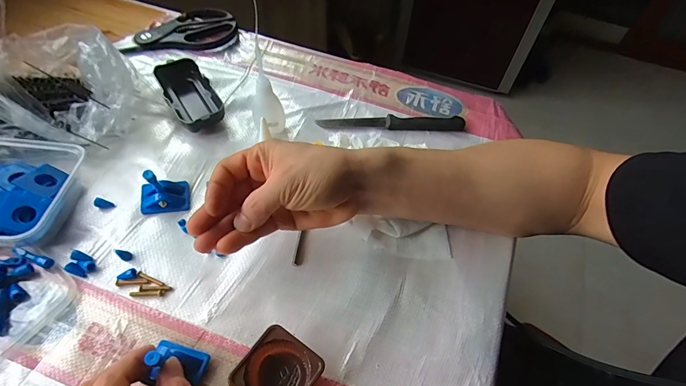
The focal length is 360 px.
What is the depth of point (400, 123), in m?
0.429
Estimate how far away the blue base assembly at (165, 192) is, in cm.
35.0
